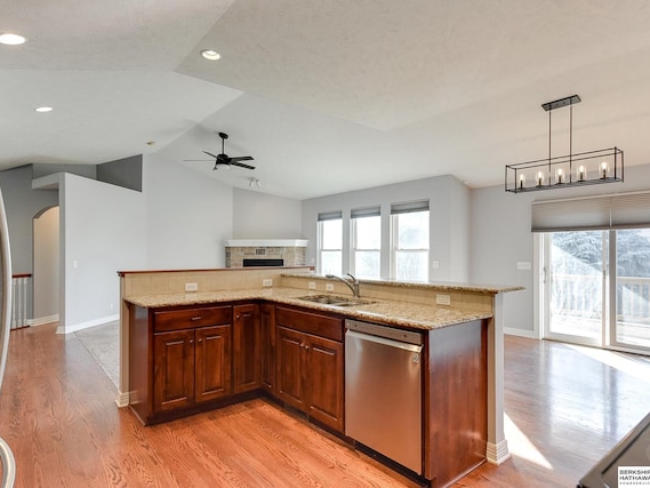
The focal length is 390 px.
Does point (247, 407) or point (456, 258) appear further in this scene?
point (456, 258)

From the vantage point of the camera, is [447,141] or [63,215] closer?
[447,141]

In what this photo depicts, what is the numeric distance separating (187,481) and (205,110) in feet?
14.1

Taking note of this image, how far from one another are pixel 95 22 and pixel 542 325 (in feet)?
20.5

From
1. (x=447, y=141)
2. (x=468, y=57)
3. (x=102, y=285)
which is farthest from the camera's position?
(x=102, y=285)

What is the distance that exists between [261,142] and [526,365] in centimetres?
467

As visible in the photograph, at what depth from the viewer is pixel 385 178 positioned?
6.71m

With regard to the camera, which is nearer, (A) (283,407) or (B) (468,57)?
(B) (468,57)

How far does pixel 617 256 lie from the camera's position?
500 centimetres

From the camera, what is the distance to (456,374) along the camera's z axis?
2206mm

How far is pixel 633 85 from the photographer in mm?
3208

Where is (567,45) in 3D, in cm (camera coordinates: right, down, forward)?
(165, -135, 258)

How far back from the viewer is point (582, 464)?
2.33m

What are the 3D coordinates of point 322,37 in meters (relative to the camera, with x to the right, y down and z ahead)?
(-0.01, -1.28, 2.39)

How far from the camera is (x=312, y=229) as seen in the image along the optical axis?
29.2 ft

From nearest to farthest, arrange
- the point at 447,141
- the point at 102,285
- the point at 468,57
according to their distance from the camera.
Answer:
the point at 468,57 < the point at 447,141 < the point at 102,285

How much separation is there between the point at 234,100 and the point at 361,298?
3.02 meters

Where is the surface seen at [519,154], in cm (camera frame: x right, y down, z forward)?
(252, -116, 493)

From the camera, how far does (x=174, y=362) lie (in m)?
2.93

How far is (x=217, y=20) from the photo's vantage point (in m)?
2.32

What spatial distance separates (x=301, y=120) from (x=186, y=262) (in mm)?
4356

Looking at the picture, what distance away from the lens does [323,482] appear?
2.18 m

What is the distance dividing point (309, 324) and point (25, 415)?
243 cm
